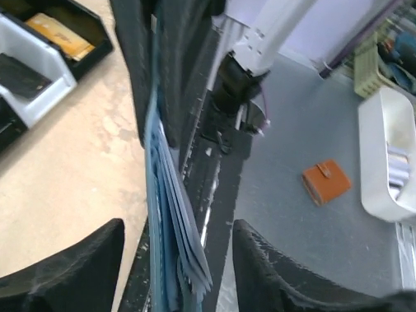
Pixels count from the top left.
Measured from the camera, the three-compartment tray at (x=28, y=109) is 49.9 centimeters away.
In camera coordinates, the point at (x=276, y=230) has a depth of 60.6 centimeters.
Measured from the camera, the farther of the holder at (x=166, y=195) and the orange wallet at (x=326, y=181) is the orange wallet.
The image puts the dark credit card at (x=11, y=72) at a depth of 55.5 centimeters.
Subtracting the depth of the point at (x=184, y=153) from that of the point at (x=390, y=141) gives 19.8 centimeters.
